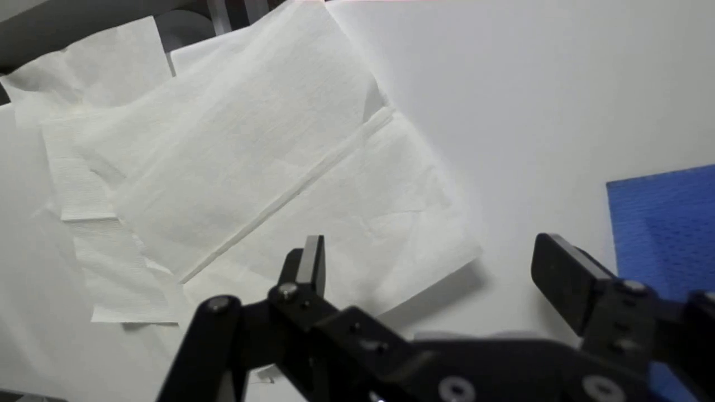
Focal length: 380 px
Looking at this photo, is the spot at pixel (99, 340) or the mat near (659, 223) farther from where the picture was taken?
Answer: spot at pixel (99, 340)
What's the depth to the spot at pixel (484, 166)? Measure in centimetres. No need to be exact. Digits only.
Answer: 19
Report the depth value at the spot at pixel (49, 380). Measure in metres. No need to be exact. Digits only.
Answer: 0.40
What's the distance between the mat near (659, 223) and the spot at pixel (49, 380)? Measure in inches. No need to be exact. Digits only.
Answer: 21
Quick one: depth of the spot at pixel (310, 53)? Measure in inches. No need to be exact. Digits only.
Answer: 8
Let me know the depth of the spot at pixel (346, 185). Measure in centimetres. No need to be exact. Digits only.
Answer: 21
